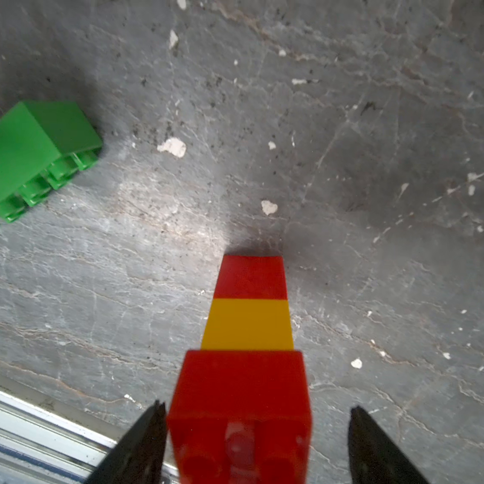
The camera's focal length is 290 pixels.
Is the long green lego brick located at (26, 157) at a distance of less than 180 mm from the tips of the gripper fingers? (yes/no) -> yes
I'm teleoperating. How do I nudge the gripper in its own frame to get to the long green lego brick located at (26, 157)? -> left 86 mm, then up 72 mm, then forward 45 mm
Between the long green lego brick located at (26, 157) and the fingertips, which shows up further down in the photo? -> the fingertips
